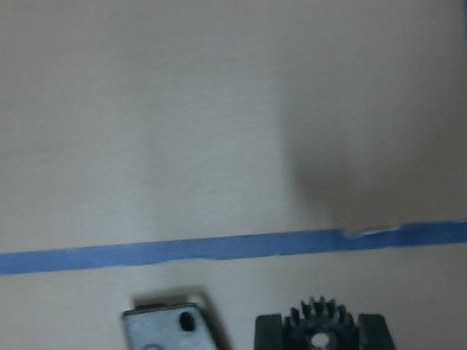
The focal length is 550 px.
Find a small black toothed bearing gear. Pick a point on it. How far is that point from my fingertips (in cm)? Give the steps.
Where the fingertips would meet: pixel (319, 349), depth ~ 16.0 cm
Small black toothed bearing gear: pixel (319, 330), depth ~ 14.9 cm
Forward = object depth - fingertip depth = 14.9 - 16.0 = -1.1 cm
Right of the fingertips ~ -0.1 cm
Down from the fingertips ~ -0.9 cm
Total distance = sqrt(forward**2 + right**2 + down**2) = sqrt((-1.1)**2 + (-0.1)**2 + (-0.9)**2) = 1.4 cm
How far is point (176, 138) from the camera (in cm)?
23.3
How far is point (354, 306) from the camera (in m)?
0.235
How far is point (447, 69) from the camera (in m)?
0.217
